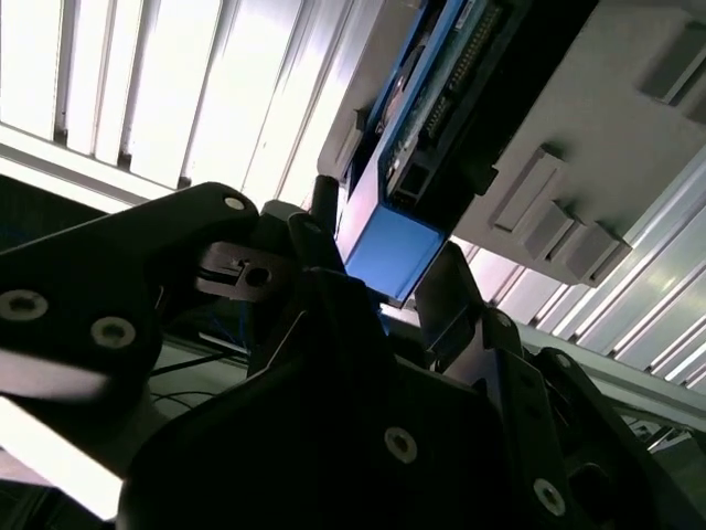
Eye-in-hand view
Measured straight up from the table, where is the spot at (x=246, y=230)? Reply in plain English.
It's 17.6 cm up.
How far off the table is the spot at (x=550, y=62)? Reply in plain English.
It's 15.0 cm up.
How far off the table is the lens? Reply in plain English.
The camera is at 26.4 cm.
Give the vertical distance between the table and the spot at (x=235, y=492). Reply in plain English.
It's 23.5 cm up.
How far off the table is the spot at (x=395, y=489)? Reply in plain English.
It's 23.3 cm up.
